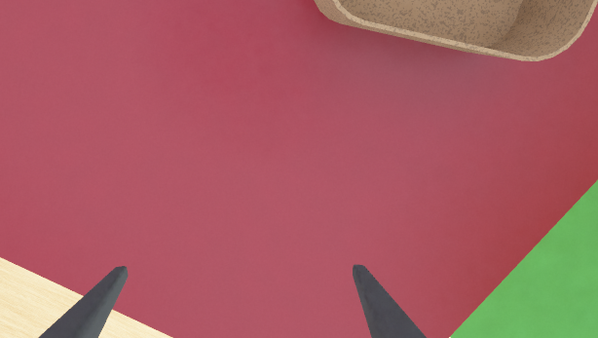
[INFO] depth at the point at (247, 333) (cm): 36.3
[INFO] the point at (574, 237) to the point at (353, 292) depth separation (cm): 30.7
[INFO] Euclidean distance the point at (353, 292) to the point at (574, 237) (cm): 48.4
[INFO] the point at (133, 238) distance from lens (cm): 32.0
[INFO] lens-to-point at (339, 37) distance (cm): 28.0
